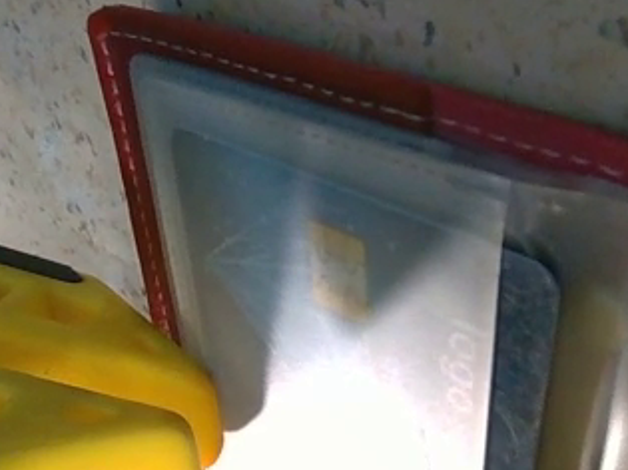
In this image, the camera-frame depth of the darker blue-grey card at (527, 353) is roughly 7 cm.
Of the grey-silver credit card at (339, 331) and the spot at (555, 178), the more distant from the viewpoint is the grey-silver credit card at (339, 331).
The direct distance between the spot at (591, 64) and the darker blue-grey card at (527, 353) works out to 3 cm.
